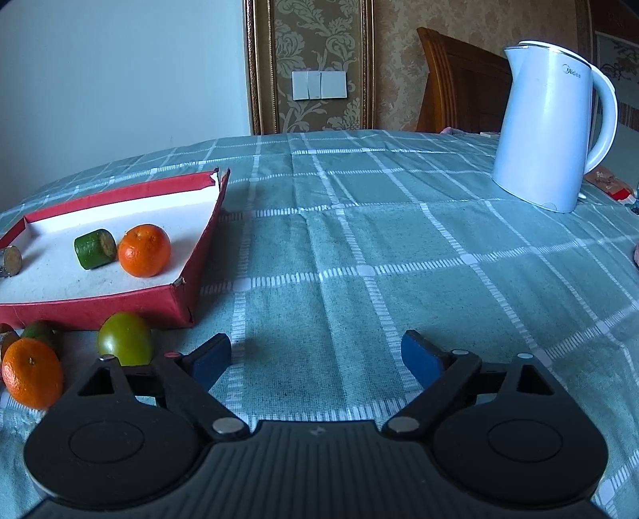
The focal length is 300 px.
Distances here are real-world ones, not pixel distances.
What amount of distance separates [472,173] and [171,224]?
416 millimetres

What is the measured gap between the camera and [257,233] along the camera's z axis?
0.26m

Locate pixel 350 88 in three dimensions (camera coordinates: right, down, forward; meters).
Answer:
(0.105, -0.555, 0.815)

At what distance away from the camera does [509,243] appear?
245 millimetres

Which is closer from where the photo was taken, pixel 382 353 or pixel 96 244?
pixel 382 353

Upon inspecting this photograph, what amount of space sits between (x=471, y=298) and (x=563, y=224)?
0.24 metres

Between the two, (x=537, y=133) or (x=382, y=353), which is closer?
(x=382, y=353)

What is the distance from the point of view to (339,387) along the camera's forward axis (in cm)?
14.1

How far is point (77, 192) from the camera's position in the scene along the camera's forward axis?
41.0 centimetres

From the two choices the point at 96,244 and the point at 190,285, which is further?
the point at 96,244

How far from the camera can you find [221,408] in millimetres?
62

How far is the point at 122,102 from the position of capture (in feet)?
2.05

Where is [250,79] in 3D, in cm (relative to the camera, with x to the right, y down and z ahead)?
(-18.1, -50.2, 68.0)

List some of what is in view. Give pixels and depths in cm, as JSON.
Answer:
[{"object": "tray", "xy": [200, 256], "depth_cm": 19.6}, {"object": "wooden headboard", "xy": [459, 80], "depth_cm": 87.7}, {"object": "teal checked tablecloth", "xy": [380, 240], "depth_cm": 24.9}, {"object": "green tomato", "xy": [125, 338], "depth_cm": 13.1}, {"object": "white electric kettle", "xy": [553, 128], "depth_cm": 26.5}]

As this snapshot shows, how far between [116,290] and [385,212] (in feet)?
0.84

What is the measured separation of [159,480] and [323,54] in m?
0.95

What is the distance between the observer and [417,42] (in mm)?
842

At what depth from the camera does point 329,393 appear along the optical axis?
0.454 feet
